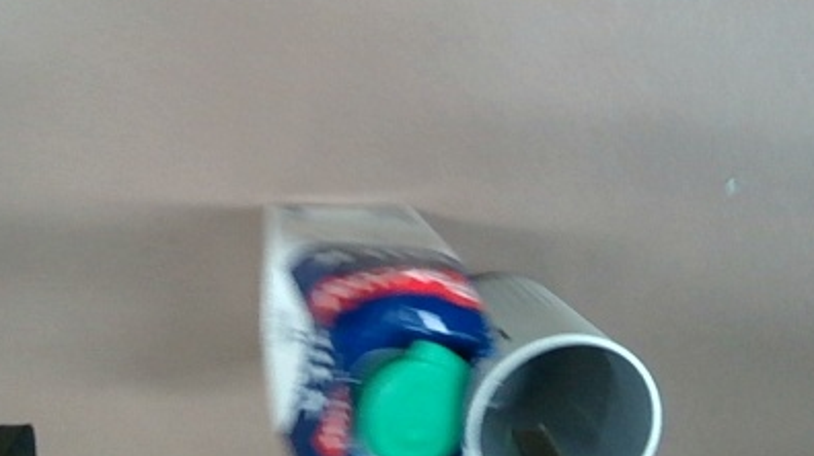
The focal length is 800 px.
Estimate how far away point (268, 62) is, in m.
0.389
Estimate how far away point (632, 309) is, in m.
0.425
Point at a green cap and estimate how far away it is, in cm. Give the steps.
Position in the image: (408, 407)
Opposite edges: (359, 398), (461, 411)
Size in the image = √((461 − 359)² + (411 − 398)²) = 103 px
Physical size ≈ 3.0 cm
Distance = focal length × physical size / size in the image = 800 × 3.0 / 103 = 23.3 cm
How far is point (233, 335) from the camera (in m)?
0.410
